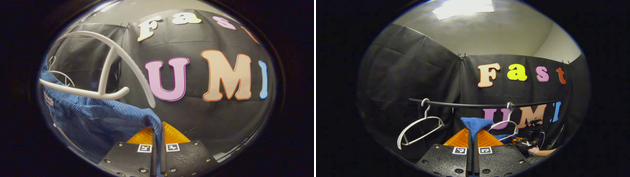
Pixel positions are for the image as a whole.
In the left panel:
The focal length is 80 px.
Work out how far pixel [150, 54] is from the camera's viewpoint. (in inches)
20.2 in

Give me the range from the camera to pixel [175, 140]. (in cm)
7.4 cm

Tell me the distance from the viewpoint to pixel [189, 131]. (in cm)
44.9 cm

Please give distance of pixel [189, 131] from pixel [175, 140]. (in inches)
19.5 in

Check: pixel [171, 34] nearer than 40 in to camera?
yes

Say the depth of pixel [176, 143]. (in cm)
6.2 cm

